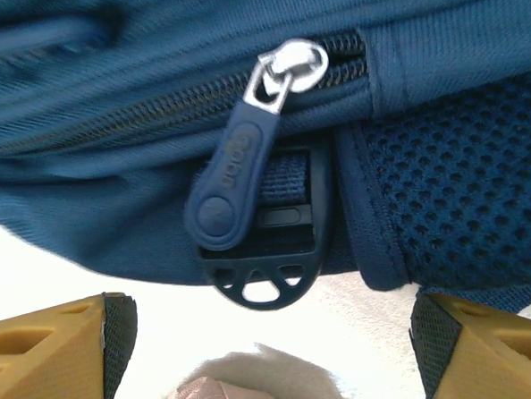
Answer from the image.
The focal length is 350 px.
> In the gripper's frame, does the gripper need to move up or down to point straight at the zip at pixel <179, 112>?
up
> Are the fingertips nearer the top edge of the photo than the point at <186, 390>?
yes
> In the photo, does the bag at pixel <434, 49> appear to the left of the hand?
no
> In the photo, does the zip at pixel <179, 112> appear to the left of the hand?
yes
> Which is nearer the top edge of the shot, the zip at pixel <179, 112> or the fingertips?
the zip at pixel <179, 112>
